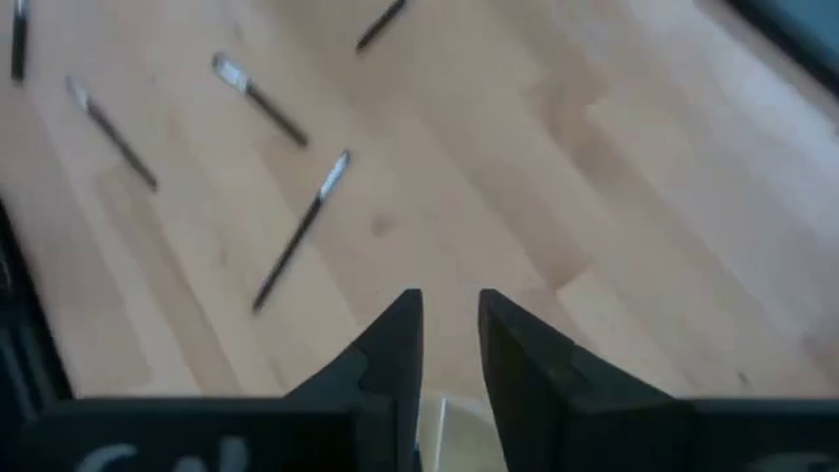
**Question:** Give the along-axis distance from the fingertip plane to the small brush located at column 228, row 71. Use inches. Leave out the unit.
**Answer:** 12.8

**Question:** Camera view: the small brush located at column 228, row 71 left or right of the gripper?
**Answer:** left

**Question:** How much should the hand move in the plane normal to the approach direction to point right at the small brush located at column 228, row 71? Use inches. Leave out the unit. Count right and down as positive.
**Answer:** [-7.4, -2.4]

